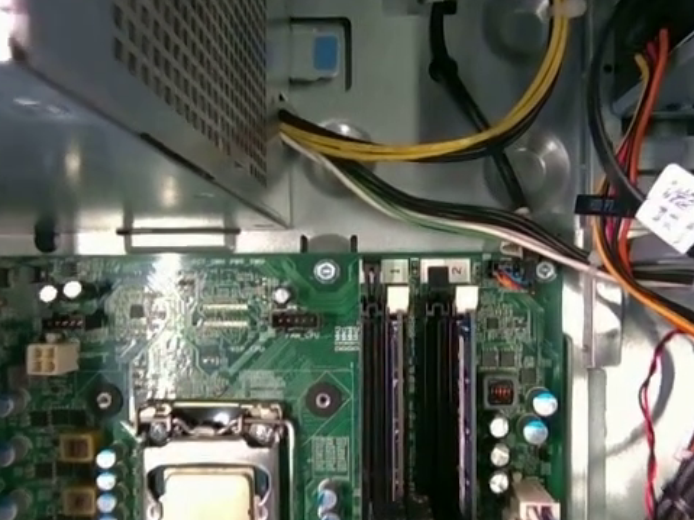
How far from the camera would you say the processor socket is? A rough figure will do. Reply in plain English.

The depth is 186 mm.

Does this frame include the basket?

No

